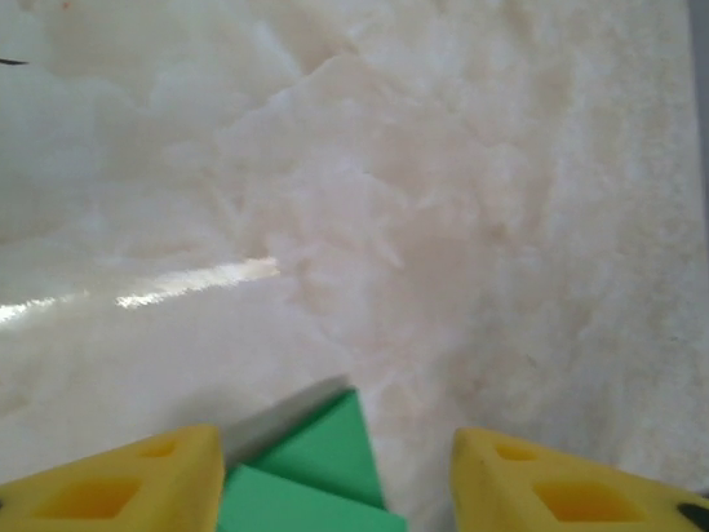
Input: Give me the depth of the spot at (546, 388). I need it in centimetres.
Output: 31.2 centimetres
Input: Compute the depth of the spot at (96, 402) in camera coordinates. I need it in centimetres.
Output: 14.3 centimetres
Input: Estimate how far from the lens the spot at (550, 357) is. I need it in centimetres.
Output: 31.6 centimetres
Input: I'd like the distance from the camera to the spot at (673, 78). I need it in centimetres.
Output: 47.6 centimetres
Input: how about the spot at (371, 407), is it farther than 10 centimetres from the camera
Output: Yes
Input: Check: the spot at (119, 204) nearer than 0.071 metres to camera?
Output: No
